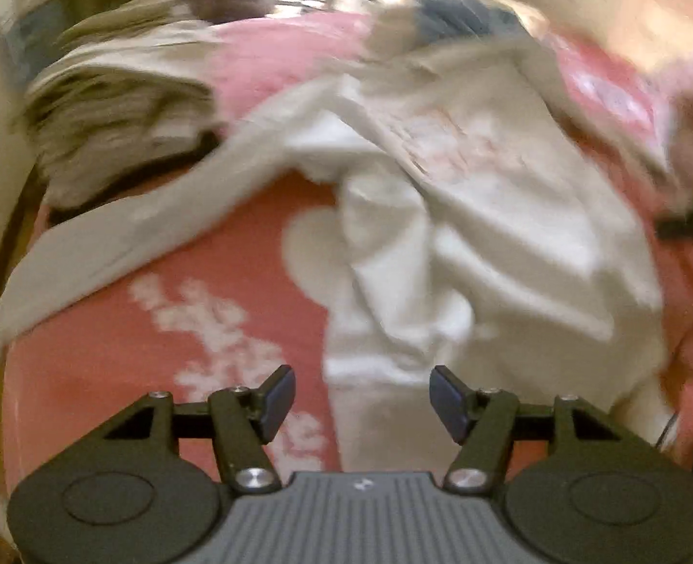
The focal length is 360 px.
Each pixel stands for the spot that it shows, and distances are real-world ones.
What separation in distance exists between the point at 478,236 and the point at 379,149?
12.9 cm

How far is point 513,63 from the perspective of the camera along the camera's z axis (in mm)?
435

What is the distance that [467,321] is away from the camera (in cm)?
24.6

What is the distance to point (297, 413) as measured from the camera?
0.215m

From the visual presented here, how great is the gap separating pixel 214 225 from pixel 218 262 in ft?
0.143

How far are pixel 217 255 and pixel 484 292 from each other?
21.4cm

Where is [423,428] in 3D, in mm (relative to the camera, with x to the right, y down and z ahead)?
(48, 91, 208)

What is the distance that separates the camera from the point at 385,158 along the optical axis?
33.2cm

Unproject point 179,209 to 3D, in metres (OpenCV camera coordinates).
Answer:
(-0.140, -0.061, 0.275)

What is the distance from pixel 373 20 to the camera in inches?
19.80

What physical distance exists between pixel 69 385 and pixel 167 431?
22.2 centimetres

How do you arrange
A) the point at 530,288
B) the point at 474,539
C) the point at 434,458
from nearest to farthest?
the point at 474,539 → the point at 434,458 → the point at 530,288

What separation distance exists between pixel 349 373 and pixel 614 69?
1487mm

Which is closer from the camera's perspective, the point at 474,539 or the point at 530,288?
the point at 474,539

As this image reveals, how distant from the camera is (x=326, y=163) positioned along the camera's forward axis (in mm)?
315

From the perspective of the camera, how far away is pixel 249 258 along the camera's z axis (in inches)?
11.18

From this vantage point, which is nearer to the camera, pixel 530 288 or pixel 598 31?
pixel 530 288

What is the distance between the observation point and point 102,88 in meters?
0.249

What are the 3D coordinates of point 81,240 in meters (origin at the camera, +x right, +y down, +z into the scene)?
(-0.251, -0.040, 0.271)

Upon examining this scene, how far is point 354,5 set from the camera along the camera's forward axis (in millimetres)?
1696

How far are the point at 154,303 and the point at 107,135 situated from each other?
188 millimetres

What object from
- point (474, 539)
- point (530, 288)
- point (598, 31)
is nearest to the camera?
point (474, 539)

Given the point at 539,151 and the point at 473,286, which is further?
the point at 539,151
